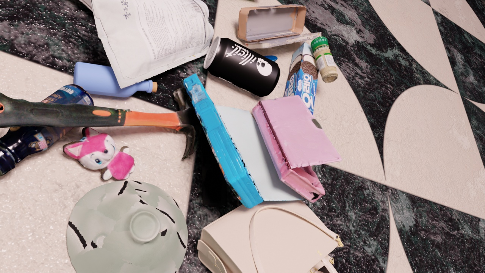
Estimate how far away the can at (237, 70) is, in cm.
72.2
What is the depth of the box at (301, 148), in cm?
62.2
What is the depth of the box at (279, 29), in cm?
84.3
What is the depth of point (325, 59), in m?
0.80
